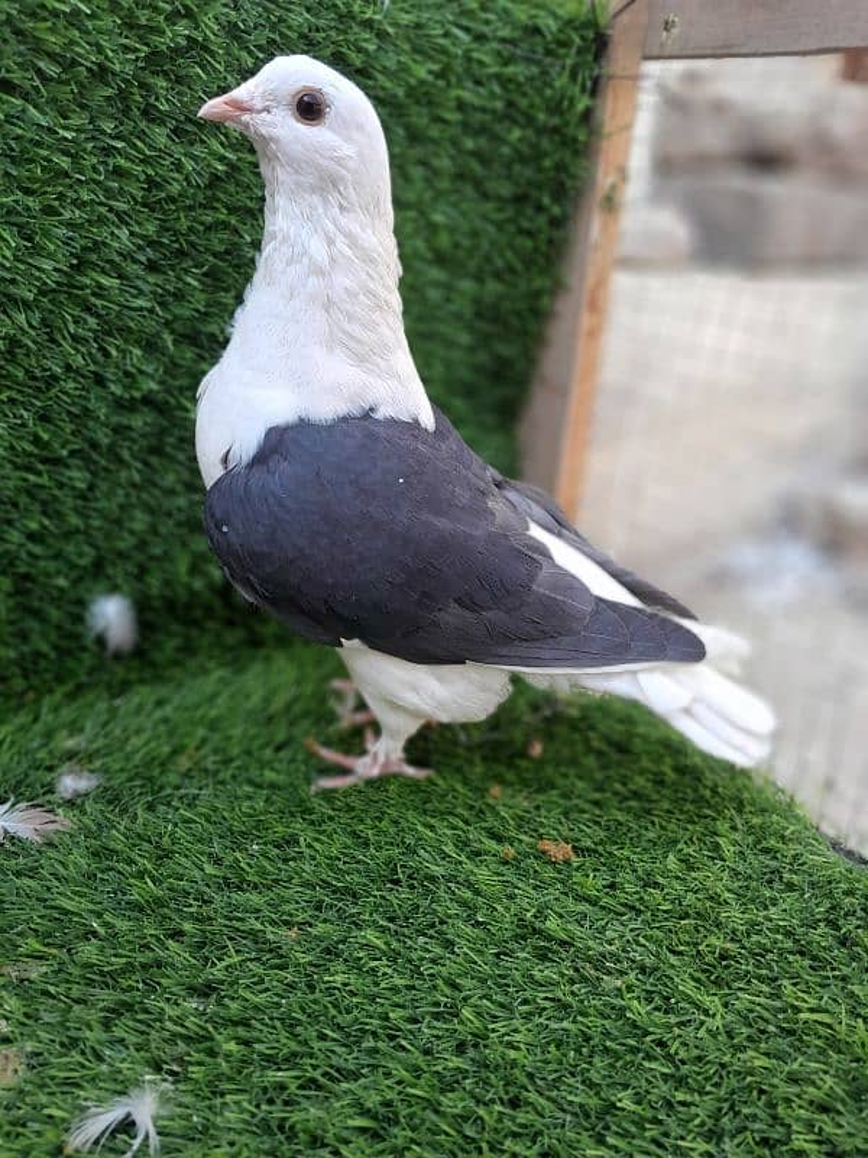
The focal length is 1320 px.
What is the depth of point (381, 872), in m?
0.495
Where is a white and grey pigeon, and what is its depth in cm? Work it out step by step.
Location: (405, 479)
Endpoints: (203, 109), (735, 763)
Span in pixels = √((735 − 203)² + (763 − 109)²) = 843 px
True span ≈ 30.0 cm
Depth = focal length × true span / span in pixels = 1320 × 30.0 / 843 = 47.0 cm
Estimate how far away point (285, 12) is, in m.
0.505
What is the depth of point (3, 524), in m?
0.535
